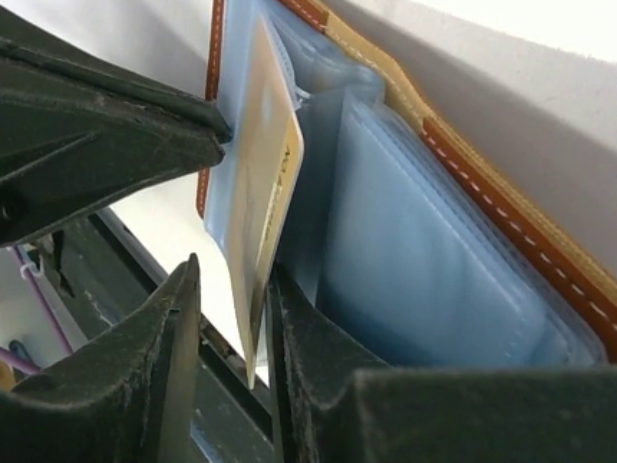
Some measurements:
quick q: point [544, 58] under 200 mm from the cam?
Yes.
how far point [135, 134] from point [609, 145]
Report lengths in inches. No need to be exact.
I get 5 in.
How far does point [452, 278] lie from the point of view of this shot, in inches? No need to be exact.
I'd estimate 4 in.
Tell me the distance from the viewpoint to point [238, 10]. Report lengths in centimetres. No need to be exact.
It's 15 cm away.
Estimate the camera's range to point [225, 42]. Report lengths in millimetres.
Looks like 158 mm.
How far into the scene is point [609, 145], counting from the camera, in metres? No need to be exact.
Roughly 0.10 m.
